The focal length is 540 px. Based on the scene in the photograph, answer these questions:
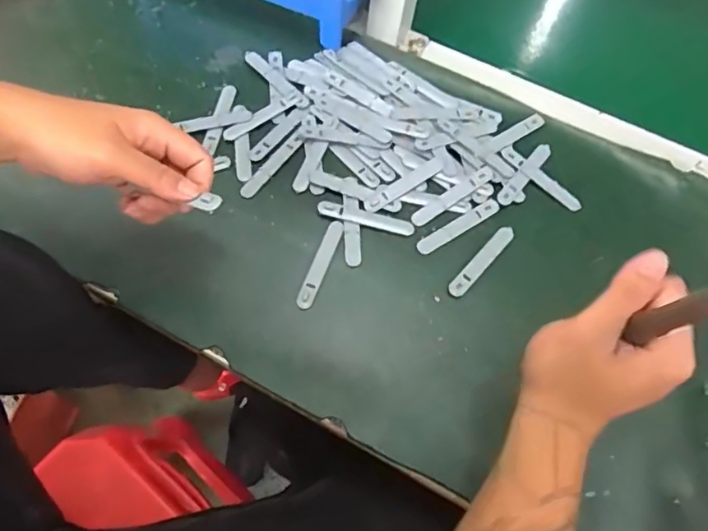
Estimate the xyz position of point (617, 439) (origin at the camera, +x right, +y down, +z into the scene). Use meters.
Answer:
(0.224, 0.148, 0.474)

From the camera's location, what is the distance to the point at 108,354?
0.489m

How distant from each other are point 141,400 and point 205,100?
770mm

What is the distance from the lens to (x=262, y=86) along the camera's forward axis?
1.932 feet

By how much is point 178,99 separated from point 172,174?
0.803 feet

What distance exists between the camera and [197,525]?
51.8 centimetres

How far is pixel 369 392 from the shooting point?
1.528 ft

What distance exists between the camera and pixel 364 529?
0.504 m

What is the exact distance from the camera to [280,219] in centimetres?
52.6

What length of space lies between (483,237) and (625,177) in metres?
0.169

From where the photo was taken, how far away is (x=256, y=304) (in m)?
0.484

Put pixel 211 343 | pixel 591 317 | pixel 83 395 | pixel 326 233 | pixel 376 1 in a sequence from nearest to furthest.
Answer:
pixel 591 317 → pixel 211 343 → pixel 326 233 → pixel 376 1 → pixel 83 395

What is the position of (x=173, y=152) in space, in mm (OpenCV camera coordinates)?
(-132, -83, 387)

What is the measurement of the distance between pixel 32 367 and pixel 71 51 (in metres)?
0.370

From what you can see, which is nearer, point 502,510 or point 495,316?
point 502,510

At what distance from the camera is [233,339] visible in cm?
47.0

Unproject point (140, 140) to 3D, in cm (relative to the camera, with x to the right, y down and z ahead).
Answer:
(-15.1, -8.9, 37.1)

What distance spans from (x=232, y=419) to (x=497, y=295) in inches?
30.78

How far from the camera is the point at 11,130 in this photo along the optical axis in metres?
0.337

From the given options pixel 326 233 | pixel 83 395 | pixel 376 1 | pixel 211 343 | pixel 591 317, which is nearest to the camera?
pixel 591 317

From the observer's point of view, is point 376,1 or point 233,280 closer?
point 233,280

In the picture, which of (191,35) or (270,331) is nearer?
(270,331)

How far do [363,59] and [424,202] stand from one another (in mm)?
195
